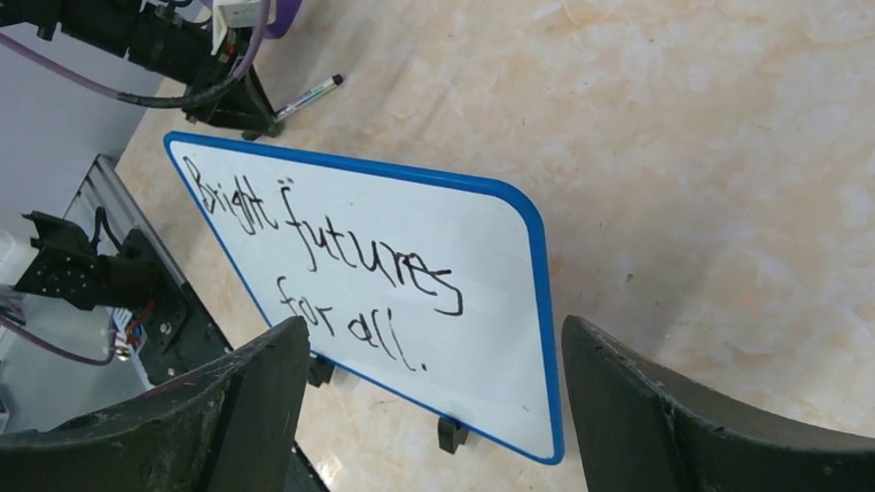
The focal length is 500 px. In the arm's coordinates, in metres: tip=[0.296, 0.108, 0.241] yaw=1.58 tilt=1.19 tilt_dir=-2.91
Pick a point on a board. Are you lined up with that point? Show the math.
Board: pixel (393, 250)
Where the gripper would land if lowered vertically: (601, 365)
Offset right in the image ≈ -0.075 m
Offset up in the image ≈ 0.057 m
Image right, in the arm's axes = (cos(yaw), sin(yaw)) = (cos(1.58), sin(1.58)) = (-0.009, 1.000)
Image up, in the arm's axes = (-sin(yaw), cos(yaw)) = (-1.000, -0.009)
Move = offset right × image right + offset up × image up = -0.075 × (-0.009, 1.000) + 0.057 × (-1.000, -0.009) = (-0.056, -0.076) m
New position = tip + move = (0.296, 0.108) + (-0.056, -0.076) = (0.240, 0.032) m
Distance to move = √((-0.056)² + (-0.076)²) = 0.094 m
Lined up (within 0.02 m)? 0.094 ≥ 0.02, so no
